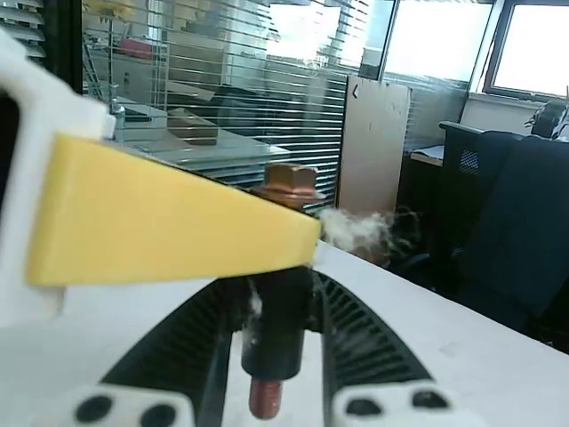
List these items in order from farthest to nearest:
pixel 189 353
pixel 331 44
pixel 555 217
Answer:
pixel 331 44, pixel 555 217, pixel 189 353

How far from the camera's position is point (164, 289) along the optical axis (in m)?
0.399

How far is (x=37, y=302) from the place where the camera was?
6.1 centimetres

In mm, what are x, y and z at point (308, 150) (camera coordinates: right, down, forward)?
(42, -175, 1115)

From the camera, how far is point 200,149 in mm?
894

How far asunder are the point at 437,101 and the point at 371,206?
65.2cm

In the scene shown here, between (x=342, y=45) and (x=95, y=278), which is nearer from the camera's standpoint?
(x=95, y=278)

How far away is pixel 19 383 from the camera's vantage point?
10.52 inches

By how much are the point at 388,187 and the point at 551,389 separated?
43.39 inches

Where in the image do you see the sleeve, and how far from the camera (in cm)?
(276, 338), 12.4 cm

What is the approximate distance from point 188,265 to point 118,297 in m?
0.335

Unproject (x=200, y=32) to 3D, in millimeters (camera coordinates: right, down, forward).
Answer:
(-189, -371, 824)

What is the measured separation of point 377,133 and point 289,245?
47.70 inches

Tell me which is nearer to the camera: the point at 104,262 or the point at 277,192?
the point at 104,262

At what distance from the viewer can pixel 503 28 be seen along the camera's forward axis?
6.179 feet

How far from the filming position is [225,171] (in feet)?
3.138

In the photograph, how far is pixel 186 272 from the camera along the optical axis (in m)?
0.080

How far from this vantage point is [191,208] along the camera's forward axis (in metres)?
0.078
